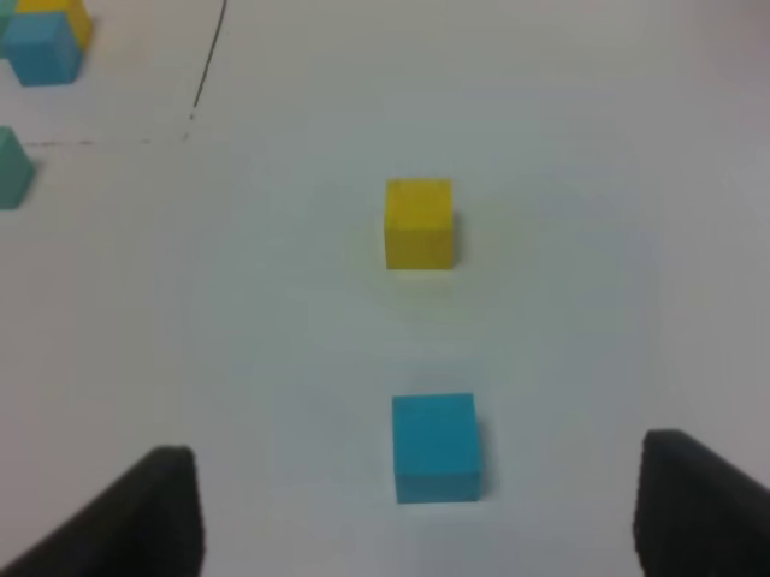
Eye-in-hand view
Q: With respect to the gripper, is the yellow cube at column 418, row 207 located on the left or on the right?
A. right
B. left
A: A
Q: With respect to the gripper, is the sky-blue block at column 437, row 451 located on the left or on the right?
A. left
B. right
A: B
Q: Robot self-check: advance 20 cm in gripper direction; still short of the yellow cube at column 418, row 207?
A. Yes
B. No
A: A
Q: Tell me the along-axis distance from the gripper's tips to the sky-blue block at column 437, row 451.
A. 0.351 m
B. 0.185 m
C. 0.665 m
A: B
